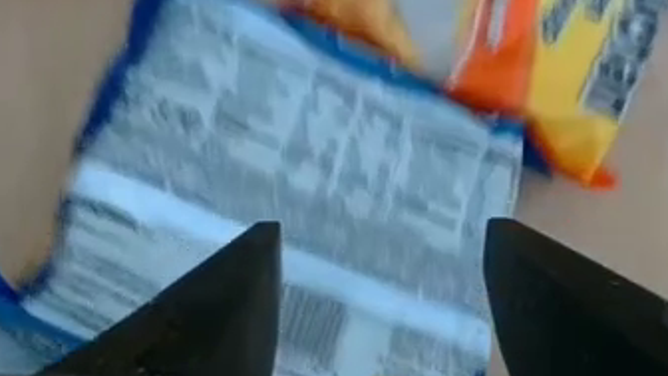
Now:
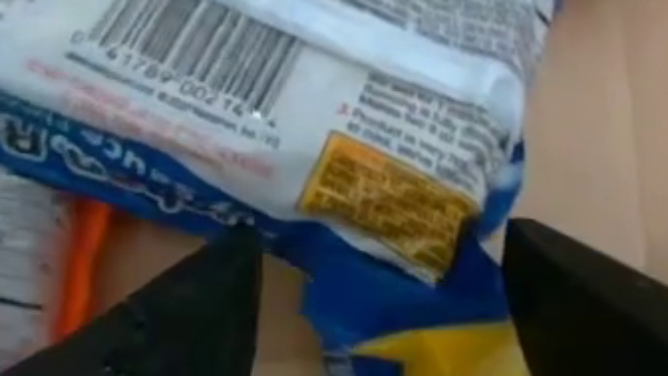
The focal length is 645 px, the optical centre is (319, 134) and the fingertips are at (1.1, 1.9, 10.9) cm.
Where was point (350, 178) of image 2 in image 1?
out of view
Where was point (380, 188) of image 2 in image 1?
out of view
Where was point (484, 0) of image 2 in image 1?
[466, 262]
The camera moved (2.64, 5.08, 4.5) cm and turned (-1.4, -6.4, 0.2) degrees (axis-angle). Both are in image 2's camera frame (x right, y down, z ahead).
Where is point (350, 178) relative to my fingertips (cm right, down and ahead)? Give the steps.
Match in image 1: out of view, so can't triangulate
Depth by eye ≈ 9.8 cm
Right of the camera = (x − centre x) × depth / focal length = (350 − 319) × 9.8 / 645 = 0.5 cm
Down from the camera = (y − centre y) × depth / focal length = (178 − 134) × 9.8 / 645 = 0.7 cm
From the fingertips = (right, down, depth) − fingertips = (0.5, 0.7, 9.8) − (1.1, 1.9, 10.9) = (-0.6, -1.2, -1.1) cm
Would closing now pinch that exact spot? maybe
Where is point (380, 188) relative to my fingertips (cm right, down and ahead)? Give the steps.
Match in image 1: out of view, so can't triangulate
Depth by eye ≈ 9.9 cm
Right of the camera = (x − centre x) × depth / focal length = (380 − 319) × 9.9 / 645 = 0.9 cm
Down from the camera = (y − centre y) × depth / focal length = (188 − 134) × 9.9 / 645 = 0.8 cm
From the fingertips = (right, down, depth) − fingertips = (0.9, 0.8, 9.9) − (1.1, 1.9, 10.9) = (-0.2, -1.1, -1.0) cm
Would closing now pinch that exact spot? maybe
